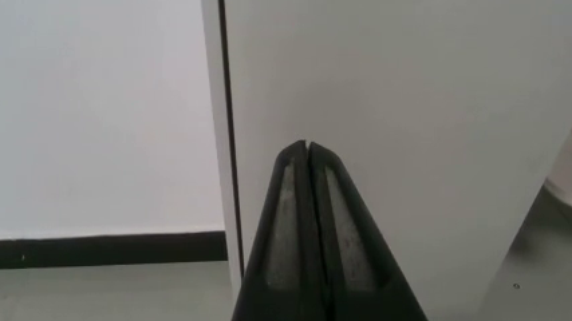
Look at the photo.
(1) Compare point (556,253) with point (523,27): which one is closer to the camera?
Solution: Point (523,27)
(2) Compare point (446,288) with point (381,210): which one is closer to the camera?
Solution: Point (381,210)
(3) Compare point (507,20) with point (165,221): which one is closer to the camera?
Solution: Point (507,20)
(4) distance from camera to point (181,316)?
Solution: Approximately 61.5 cm
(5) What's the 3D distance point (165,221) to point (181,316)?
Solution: Approximately 13.8 cm
